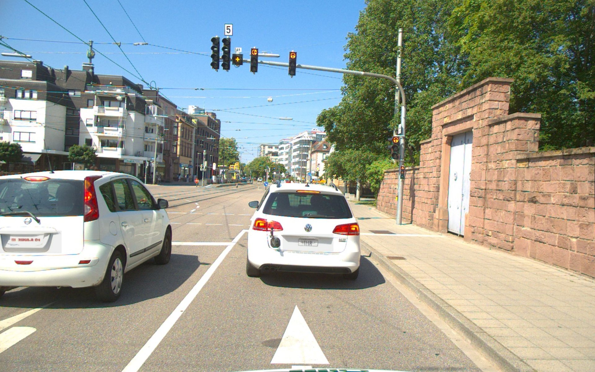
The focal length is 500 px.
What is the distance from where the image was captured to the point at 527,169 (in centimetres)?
1019

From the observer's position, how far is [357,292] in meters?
7.01

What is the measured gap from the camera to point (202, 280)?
7.45m

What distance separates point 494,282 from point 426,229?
9276 millimetres

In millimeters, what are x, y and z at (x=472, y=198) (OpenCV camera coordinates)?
(4399, 380, 12924)

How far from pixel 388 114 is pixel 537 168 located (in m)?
20.8

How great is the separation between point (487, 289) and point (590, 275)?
2388 millimetres

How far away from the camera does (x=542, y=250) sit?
372 inches

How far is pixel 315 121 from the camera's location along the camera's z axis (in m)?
33.7

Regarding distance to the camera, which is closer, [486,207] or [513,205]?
[513,205]

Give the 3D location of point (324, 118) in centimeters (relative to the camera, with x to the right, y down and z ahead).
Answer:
(142, -395, 3210)

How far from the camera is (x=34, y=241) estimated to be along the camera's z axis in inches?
225

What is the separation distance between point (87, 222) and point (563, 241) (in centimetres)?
768

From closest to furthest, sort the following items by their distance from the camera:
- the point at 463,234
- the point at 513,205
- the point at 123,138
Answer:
the point at 513,205
the point at 463,234
the point at 123,138

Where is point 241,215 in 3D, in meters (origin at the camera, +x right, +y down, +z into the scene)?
(-2.43, 1.25, 20.02)

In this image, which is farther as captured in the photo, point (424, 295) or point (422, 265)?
point (422, 265)

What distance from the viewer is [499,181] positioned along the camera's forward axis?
11.4m

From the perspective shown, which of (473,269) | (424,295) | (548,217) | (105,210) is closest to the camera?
(105,210)

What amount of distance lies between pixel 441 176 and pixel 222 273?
9753 millimetres

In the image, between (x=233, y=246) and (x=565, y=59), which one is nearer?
(x=233, y=246)

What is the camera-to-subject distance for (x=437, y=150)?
16.2 metres

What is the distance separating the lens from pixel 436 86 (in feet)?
93.8

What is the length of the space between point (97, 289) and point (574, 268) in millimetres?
7442
